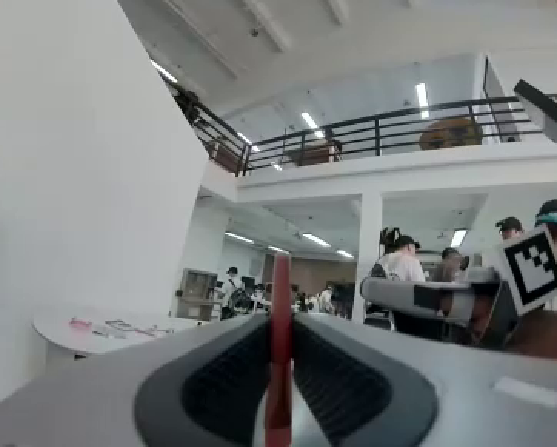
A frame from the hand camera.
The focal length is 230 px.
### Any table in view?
Yep.

